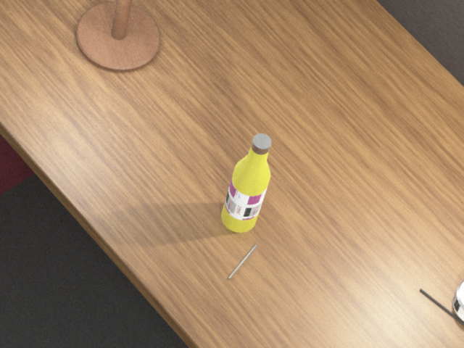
- the bottle @ (248, 187) z-depth: 3.08 meters
- larger camera distance the spot at pixel (101, 61) or the spot at pixel (57, 273): the spot at pixel (57, 273)
- the spot at pixel (155, 85) z distance from camera: 3.34 meters
